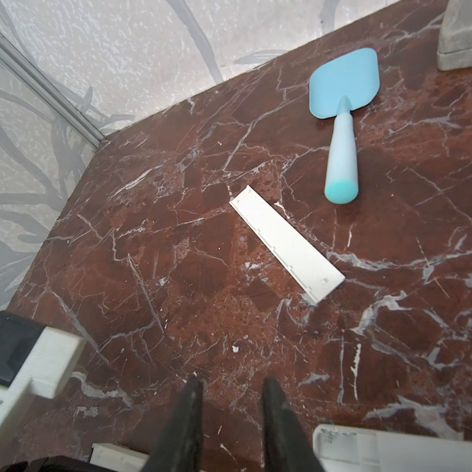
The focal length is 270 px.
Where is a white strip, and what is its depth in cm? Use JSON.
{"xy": [313, 271], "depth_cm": 21.8}
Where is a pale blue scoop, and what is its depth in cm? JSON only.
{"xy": [344, 82], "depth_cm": 29.2}
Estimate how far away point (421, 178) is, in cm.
21.3
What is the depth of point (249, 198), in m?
0.297
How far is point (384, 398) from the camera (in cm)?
16.0
